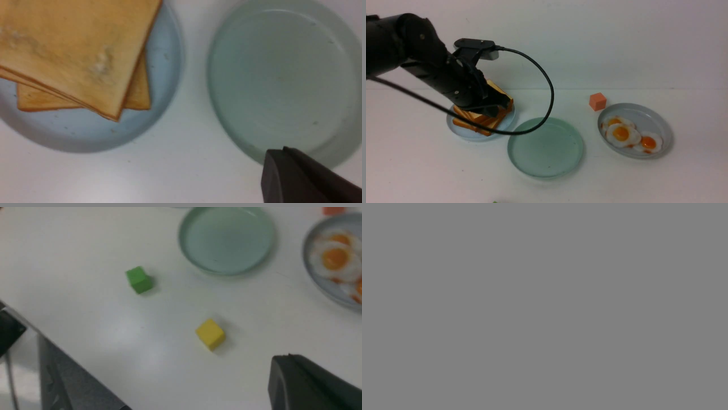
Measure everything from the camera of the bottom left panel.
Q1. Give me the depth of the grey plate at 328,290. In centimetres, please.
A1. about 45.0 centimetres

Q2. The largest fried egg at 334,259 is how far from the yellow cube at 209,334 in centimetres?
A2. about 25.9 centimetres

Q3. What's the camera's distance to the green cube at 138,280 in centimetres?
A3. about 49.1 centimetres

Q4. Is the largest fried egg at 334,259 at less than 58 centimetres from the camera?
A4. yep

